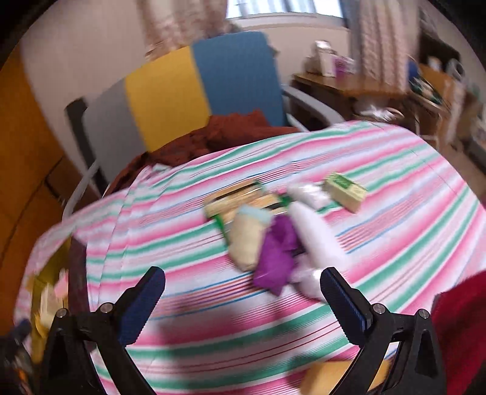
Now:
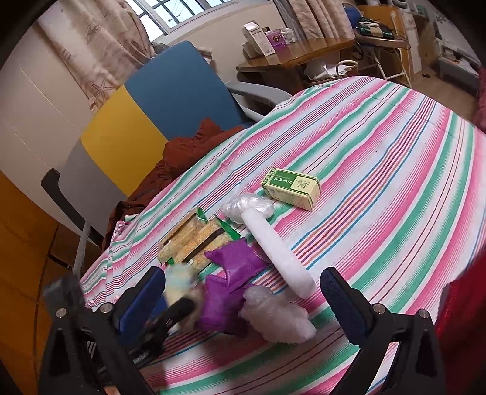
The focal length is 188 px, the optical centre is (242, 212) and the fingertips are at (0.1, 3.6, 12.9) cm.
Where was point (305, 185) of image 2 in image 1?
[359, 192]
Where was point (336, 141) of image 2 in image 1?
[380, 171]
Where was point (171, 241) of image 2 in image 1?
[225, 198]
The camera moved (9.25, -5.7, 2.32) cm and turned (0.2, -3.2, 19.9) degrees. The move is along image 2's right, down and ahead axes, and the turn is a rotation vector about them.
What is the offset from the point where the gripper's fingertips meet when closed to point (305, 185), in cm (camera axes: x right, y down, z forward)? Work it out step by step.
In image 1: (359, 192)
Lens distortion: too large to triangulate
Depth by eye ≈ 20.4 cm
Right of the camera ≈ 7.2 cm
Down from the camera ≈ -3.1 cm
From the fingertips = (right, down, depth) − fingertips = (7.2, -3.1, 20.4) − (0.1, 3.6, 12.9) = (7.1, -6.7, 7.5) cm
If I closed now, would that point be between the fingertips? no
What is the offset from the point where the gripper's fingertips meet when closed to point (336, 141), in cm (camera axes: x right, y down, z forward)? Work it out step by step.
In image 1: (380, 171)
Lens distortion: too large to triangulate
Depth by eye ≈ 24.9 cm
Right of the camera ≈ 14.7 cm
Down from the camera ≈ -11.0 cm
From the fingertips = (right, down, depth) − fingertips = (14.7, -11.0, 24.9) − (0.1, 3.6, 12.9) = (14.6, -14.6, 12.0) cm
If I closed now, would that point be between the fingertips? no
